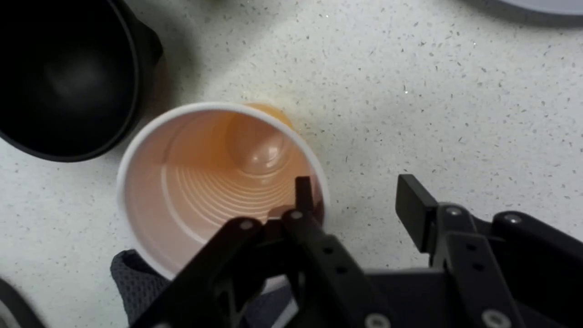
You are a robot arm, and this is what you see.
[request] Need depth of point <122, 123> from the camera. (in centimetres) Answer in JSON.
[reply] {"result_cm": 20.7}
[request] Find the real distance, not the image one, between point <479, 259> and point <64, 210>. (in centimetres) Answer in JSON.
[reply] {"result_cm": 33.4}
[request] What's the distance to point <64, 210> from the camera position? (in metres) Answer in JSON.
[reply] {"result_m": 0.300}
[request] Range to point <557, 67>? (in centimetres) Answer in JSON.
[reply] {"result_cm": 22.1}
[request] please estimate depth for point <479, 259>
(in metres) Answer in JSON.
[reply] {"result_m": 0.088}
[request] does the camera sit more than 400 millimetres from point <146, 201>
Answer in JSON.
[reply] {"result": false}
